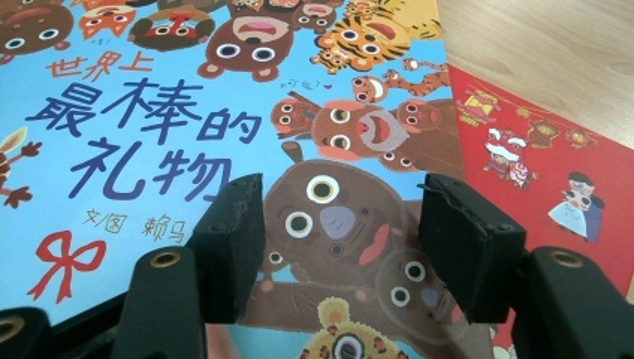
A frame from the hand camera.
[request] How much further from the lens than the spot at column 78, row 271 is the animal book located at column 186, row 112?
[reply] 3.7 centimetres.
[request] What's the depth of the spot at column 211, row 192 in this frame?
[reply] 11.8 centimetres.
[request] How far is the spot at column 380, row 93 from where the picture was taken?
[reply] 14.6 centimetres.
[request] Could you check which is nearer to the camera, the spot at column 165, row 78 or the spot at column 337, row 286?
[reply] The spot at column 337, row 286.
